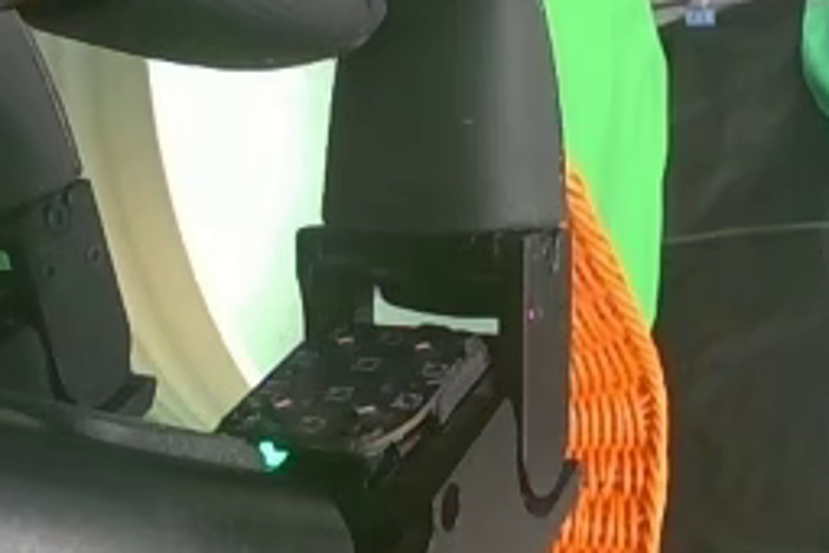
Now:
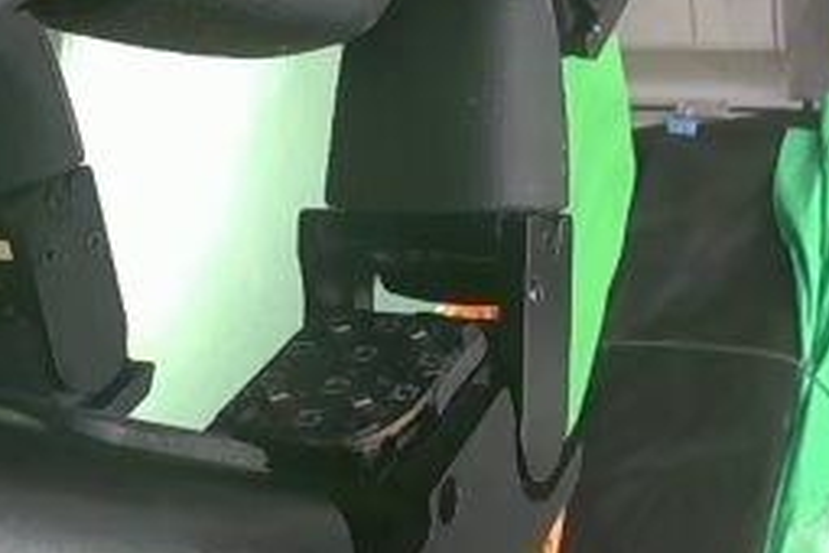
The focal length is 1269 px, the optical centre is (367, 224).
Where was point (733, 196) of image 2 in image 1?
[764, 76]
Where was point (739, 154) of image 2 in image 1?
[763, 33]
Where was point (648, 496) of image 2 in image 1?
[733, 383]
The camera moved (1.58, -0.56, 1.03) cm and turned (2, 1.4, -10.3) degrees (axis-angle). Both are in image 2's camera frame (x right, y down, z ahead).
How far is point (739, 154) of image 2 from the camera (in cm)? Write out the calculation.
Same point in image 1: (763, 33)
Lens distortion: small
Corrected for the turn = (763, 33) rotated by (-2, -1.4, 10.3) degrees = (751, 149)
Shift in x = 751 - 739 = 12 px
Pixels from centre = 751 - 367 = 384 px
Depth = (focal length * move right - pixels from centre * move ahead) / shift = (1269 * 1.58 - 384 * 1.03) / 12 = (2005.02 - 395.52) / 12 = 1609.5 / 12 = 134.1 cm
